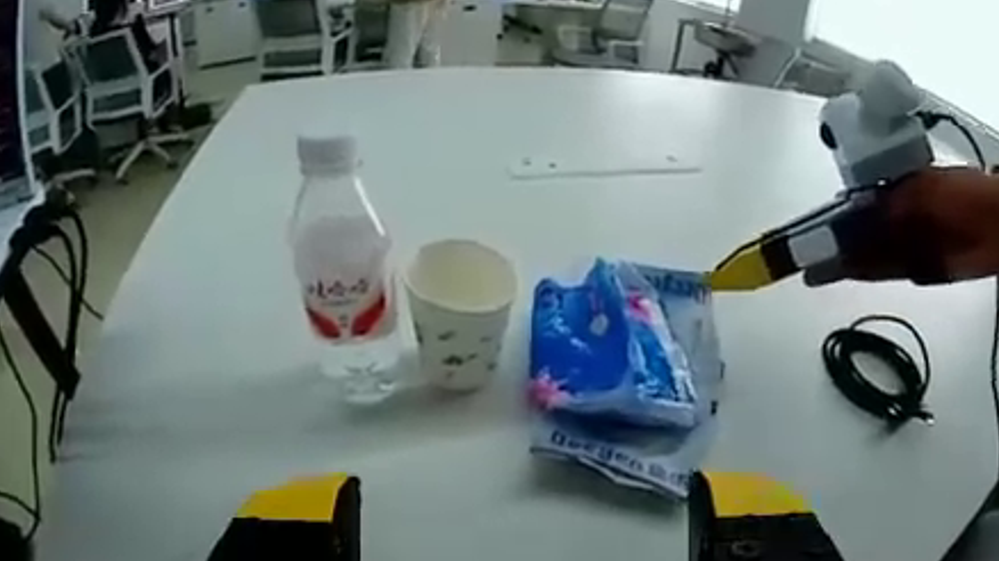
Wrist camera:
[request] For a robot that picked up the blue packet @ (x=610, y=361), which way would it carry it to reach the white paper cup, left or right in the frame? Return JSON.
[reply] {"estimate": "left"}
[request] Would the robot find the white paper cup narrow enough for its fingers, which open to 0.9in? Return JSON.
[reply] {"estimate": false}
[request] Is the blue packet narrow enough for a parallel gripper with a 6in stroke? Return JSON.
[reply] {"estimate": true}
